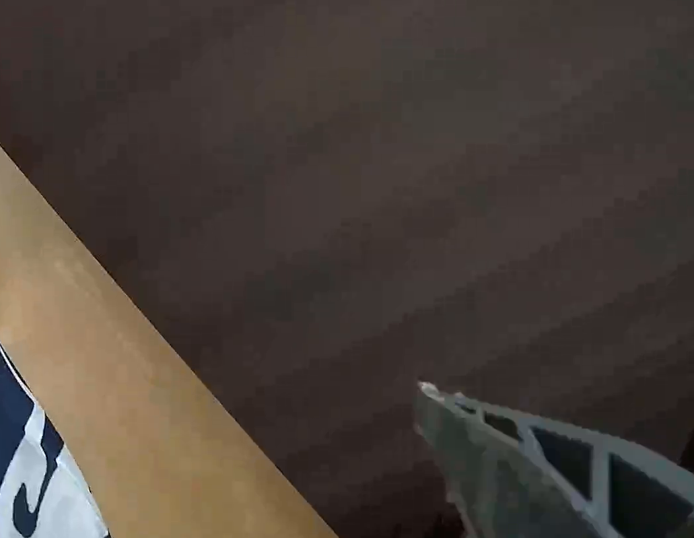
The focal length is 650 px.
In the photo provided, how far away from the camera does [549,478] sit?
8.5cm

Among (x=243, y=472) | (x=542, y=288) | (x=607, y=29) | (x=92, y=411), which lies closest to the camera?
(x=92, y=411)

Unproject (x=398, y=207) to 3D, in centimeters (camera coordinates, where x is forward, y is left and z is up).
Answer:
(103.7, -8.7, 9.5)

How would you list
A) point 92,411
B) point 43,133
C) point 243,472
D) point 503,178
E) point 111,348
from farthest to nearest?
point 503,178 → point 43,133 → point 243,472 → point 111,348 → point 92,411

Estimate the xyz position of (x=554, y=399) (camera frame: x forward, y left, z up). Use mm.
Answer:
(1346, -415, -259)

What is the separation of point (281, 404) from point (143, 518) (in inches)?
34.51

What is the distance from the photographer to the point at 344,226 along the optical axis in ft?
3.406

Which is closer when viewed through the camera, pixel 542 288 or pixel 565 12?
pixel 565 12

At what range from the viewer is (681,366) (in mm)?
1366

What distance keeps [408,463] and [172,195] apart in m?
0.768

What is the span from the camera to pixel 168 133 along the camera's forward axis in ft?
2.962

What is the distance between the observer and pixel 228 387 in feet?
3.870

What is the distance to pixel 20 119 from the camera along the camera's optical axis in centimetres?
84.5

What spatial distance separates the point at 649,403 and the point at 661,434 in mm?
125

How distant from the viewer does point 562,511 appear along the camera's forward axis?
0.271 ft

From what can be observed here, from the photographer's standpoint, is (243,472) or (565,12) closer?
(243,472)

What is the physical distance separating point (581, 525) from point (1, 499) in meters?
0.220

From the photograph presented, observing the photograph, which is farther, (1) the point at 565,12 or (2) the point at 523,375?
(2) the point at 523,375

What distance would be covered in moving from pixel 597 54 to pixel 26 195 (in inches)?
33.85

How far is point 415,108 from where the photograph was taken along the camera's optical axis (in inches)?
37.56

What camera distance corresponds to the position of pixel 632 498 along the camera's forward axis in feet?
0.271

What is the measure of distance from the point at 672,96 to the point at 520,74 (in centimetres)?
26.4

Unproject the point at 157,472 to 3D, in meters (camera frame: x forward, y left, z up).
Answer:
(0.387, 0.113, -0.128)
